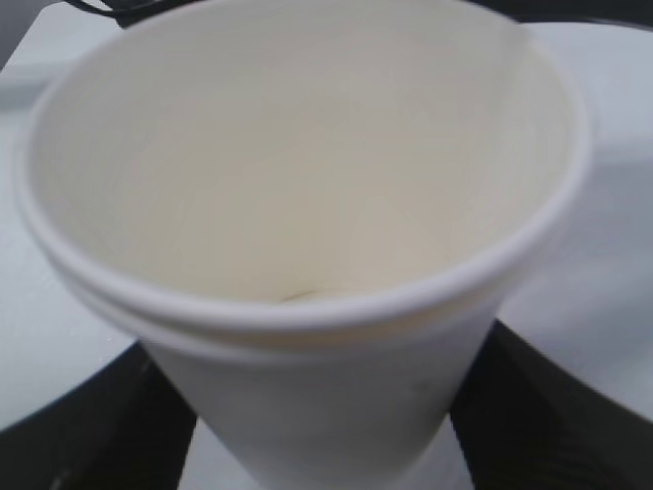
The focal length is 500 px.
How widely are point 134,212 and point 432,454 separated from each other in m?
0.115

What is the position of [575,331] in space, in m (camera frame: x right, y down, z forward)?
(0.092, 0.039, 0.188)

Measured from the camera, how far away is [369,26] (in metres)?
0.092

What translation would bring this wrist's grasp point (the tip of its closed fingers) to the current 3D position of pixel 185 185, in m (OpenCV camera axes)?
(-0.027, -0.034, -0.022)

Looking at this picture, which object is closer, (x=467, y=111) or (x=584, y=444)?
(x=584, y=444)

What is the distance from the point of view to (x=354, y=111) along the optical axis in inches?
4.10

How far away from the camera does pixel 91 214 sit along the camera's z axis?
0.076 m

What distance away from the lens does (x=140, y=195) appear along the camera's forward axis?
8.9cm

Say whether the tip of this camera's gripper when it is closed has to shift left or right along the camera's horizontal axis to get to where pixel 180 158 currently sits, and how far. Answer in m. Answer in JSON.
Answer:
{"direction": "left", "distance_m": 0.027}

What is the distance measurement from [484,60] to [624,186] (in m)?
0.222

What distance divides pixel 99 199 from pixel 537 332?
0.165 m

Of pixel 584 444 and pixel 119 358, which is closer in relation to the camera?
pixel 584 444

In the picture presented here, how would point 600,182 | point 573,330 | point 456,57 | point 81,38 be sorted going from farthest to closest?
1. point 81,38
2. point 600,182
3. point 573,330
4. point 456,57

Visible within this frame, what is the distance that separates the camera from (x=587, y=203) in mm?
251

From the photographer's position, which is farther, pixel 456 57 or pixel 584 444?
pixel 456 57

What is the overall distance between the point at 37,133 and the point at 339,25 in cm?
5.4

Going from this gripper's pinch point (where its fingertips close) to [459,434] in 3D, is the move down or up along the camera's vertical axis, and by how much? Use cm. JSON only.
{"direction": "down", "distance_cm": 2.0}

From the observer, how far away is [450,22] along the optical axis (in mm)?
83

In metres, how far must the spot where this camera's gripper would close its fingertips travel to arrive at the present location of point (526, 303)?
0.113

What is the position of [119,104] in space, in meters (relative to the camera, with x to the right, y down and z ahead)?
(-0.033, -0.019, 0.080)

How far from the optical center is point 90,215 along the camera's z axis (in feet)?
0.247

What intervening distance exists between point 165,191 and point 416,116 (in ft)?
0.165

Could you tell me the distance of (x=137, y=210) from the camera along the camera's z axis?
8.8 centimetres

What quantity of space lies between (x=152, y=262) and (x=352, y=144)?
4.8 centimetres

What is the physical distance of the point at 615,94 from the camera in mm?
349

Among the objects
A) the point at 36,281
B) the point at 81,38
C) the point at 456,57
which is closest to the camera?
the point at 456,57

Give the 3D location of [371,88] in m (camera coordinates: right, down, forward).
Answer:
(0.009, -0.027, 0.100)
